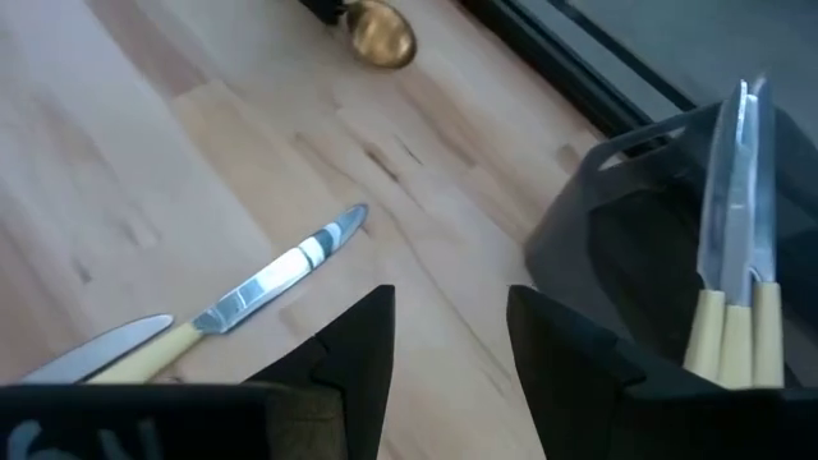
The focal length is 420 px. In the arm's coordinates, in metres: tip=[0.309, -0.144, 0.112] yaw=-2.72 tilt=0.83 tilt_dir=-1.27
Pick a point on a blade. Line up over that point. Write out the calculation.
Blade: pixel (299, 261)
Where the gripper would land: (407, 368)
Gap right in the picture ~ -0.060 m
Gap up in the picture ~ 0.054 m
Picture right, in the arm's axes = (cos(yaw), sin(yaw)) = (cos(-2.72), sin(-2.72)) = (-0.912, -0.409)
Picture up, in the arm's axes = (-sin(yaw), cos(yaw)) = (0.409, -0.912)
Move = gap right * picture right + gap up * picture up = -0.060 * (-0.912, -0.409) + 0.054 * (0.409, -0.912) = (0.077, -0.025) m
Target = tip + move = (0.309, -0.144) + (0.077, -0.025) = (0.386, -0.169) m
Distance to move = sqrt(0.077**2 + (-0.025)**2) = 0.081 m
Lined up to begin with (within 0.02 m)? 0.081 >= 0.02, so no
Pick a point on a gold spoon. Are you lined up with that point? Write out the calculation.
Gold spoon: pixel (381, 36)
Where the gripper would land: (407, 368)
Gap right in the picture ~ -0.025 m
Gap up in the picture ~ 0.221 m
Picture right, in the arm's axes = (cos(yaw), sin(yaw)) = (cos(-2.72), sin(-2.72)) = (-0.912, -0.409)
Picture up, in the arm's axes = (-sin(yaw), cos(yaw)) = (0.409, -0.912)
Move = gap right * picture right + gap up * picture up = -0.025 * (-0.912, -0.409) + 0.221 * (0.409, -0.912) = (0.113, -0.191) m
Target = tip + move = (0.309, -0.144) + (0.113, -0.191) = (0.422, -0.335) m
Distance to move = sqrt(0.113**2 + (-0.191)**2) = 0.222 m
Lined up (within 0.02 m)? 0.222 >= 0.02, so no
